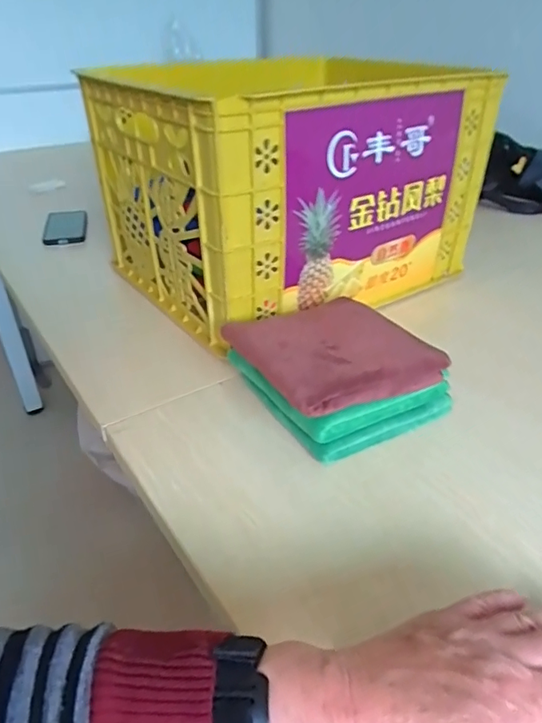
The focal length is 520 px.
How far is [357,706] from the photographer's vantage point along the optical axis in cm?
23.3

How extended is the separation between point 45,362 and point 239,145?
5.505ft

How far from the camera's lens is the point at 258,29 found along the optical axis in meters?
2.353

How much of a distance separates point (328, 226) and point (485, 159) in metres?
0.336

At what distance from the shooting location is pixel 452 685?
0.781 ft

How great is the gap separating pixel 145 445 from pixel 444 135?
1.832 ft

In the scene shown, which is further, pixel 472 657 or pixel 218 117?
pixel 218 117

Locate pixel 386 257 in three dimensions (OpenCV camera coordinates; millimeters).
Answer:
(161, -144, 723)

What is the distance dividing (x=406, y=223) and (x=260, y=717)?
621 mm

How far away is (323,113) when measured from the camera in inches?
22.13

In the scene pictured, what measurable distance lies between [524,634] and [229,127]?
1.519 feet

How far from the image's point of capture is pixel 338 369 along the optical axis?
45.8cm

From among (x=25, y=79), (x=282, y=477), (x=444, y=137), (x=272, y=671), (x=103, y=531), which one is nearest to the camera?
(x=272, y=671)

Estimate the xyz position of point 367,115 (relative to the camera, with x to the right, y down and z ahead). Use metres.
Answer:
(0.110, -0.281, 0.593)

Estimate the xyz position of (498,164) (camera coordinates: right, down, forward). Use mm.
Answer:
(599, -519, 1364)

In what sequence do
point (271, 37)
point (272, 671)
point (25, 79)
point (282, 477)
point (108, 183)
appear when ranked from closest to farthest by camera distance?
point (272, 671) < point (282, 477) < point (108, 183) < point (25, 79) < point (271, 37)

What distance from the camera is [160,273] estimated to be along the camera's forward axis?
2.371 feet

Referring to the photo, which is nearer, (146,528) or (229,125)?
(229,125)

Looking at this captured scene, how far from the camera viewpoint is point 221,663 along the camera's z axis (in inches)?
9.58

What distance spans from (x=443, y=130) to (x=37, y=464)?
5.870 ft

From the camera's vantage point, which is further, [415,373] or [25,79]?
[25,79]

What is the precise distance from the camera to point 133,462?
49.0cm

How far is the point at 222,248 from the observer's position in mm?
555
